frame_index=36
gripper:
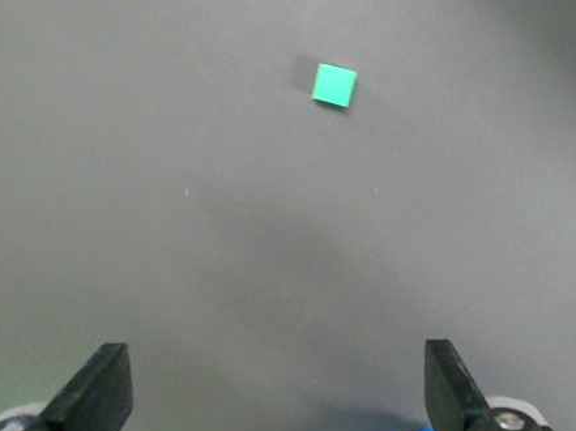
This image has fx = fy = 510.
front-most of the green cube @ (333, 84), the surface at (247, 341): the green cube @ (333, 84)
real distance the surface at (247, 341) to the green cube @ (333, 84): 32.1 cm
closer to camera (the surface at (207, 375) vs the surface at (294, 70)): the surface at (294, 70)
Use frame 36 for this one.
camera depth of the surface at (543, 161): 54.3 cm
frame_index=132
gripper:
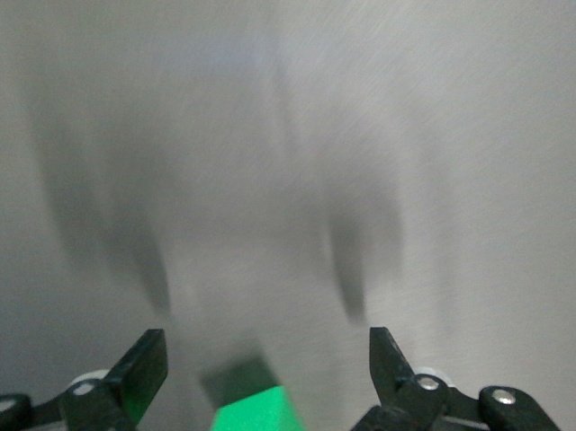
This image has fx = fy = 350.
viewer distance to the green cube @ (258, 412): 16.8 cm
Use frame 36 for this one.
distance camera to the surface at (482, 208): 56.1 cm
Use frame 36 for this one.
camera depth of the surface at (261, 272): 59.8 cm
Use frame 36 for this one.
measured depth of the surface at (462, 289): 58.9 cm
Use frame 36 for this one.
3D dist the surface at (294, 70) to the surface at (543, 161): 29.2 cm
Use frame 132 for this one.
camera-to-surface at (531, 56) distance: 14.6 cm
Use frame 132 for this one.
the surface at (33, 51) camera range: 15.6 cm
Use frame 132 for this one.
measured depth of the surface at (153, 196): 16.5 cm
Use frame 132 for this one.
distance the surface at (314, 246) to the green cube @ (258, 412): 8.5 cm
